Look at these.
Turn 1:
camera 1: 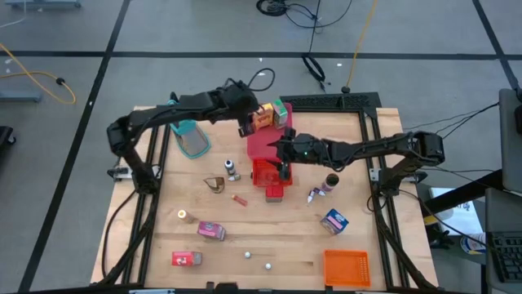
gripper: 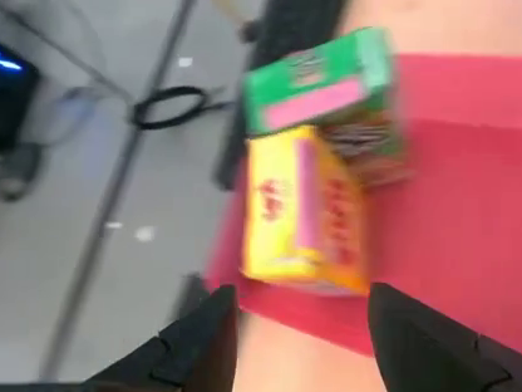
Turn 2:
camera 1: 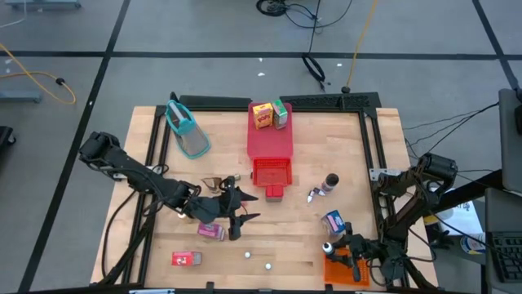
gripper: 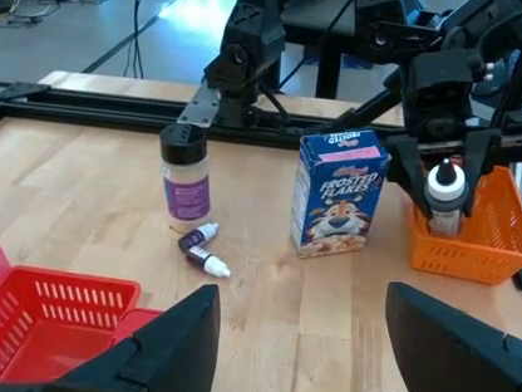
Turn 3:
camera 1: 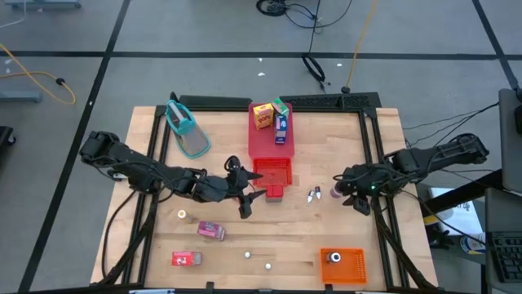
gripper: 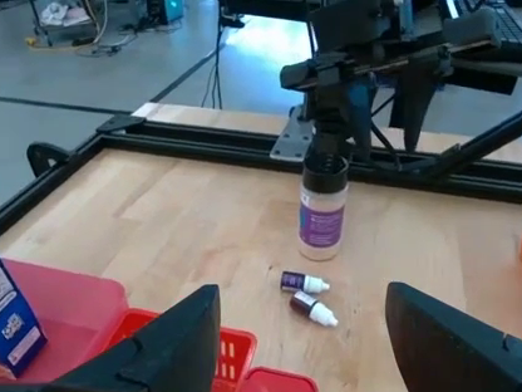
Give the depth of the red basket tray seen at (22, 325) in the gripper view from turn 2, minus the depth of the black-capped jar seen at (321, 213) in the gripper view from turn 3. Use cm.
-7.3 cm
